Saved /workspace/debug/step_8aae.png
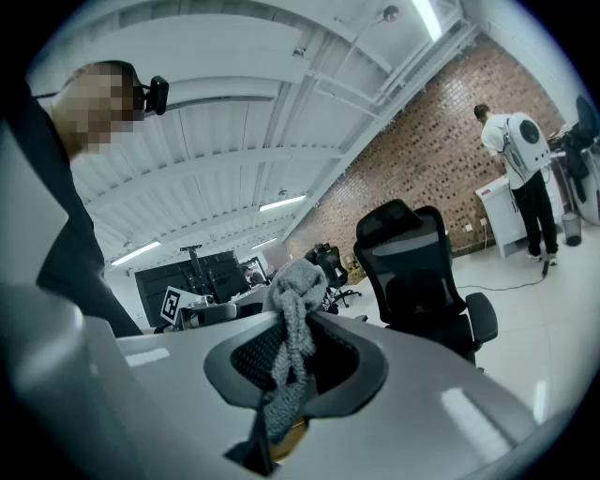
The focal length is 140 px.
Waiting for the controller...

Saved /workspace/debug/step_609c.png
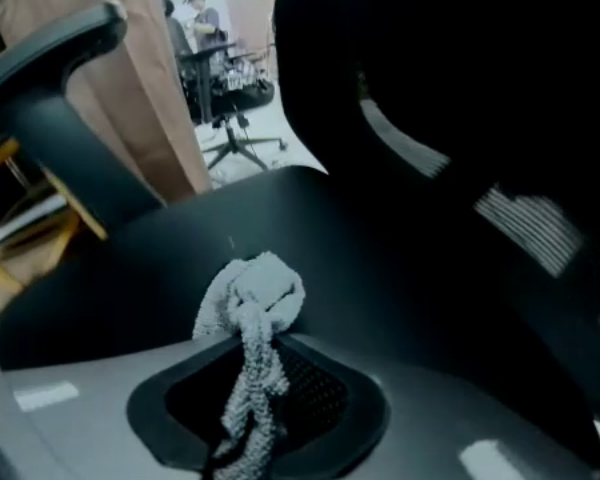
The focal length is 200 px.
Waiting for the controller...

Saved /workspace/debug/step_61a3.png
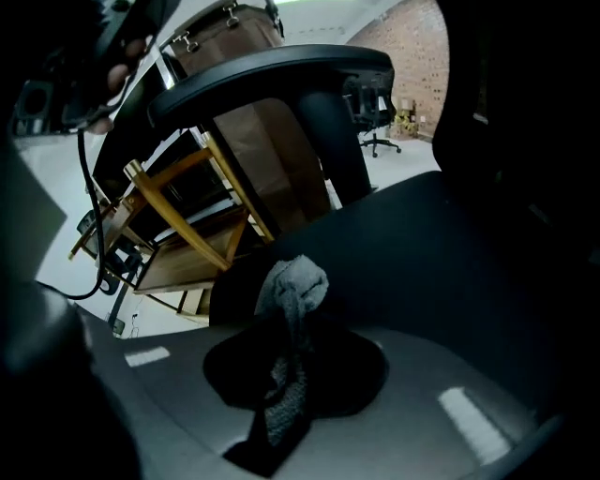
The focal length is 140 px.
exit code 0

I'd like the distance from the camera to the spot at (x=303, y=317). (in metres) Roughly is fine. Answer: Its depth is about 0.1 m.
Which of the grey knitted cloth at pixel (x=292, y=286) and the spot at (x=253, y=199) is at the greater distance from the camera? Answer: The spot at (x=253, y=199) is further away.
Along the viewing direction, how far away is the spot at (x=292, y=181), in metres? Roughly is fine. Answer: It's roughly 0.5 m from the lens.
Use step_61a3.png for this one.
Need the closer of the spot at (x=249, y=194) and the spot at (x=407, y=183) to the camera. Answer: The closer one is the spot at (x=407, y=183).
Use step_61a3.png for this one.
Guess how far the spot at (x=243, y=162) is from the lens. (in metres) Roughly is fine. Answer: I'd estimate 0.4 m.
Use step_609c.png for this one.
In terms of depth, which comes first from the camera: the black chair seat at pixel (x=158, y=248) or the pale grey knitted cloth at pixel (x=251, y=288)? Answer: It's the pale grey knitted cloth.
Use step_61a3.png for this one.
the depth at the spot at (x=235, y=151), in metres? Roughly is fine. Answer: Approximately 0.4 m.
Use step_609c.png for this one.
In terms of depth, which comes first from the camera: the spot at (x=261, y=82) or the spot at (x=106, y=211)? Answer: The spot at (x=106, y=211) is the nearer one.
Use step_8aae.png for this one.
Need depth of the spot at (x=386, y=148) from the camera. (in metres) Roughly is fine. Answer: Estimated at 2.0 m.
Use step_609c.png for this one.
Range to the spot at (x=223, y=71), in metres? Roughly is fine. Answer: The spot at (x=223, y=71) sits about 0.7 m away.
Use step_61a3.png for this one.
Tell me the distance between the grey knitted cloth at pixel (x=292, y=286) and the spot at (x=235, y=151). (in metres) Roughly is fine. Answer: That's roughly 0.4 m.
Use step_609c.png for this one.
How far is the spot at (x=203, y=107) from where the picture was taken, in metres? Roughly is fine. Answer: Approximately 0.7 m.
